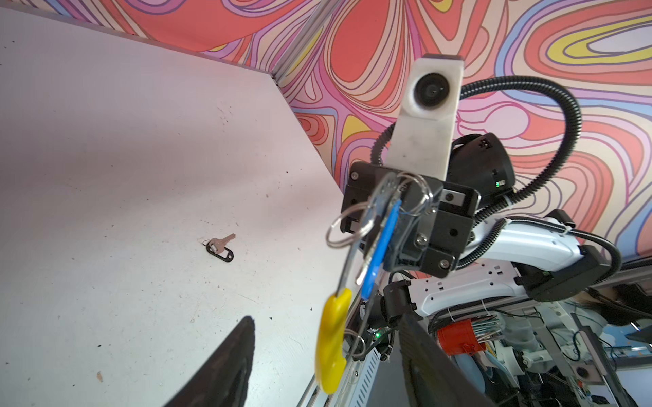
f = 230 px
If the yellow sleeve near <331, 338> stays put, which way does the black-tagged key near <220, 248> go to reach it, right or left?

right

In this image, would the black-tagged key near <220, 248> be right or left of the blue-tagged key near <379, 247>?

left

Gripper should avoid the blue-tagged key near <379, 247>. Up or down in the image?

down

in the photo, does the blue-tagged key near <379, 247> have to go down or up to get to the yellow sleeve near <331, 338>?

down

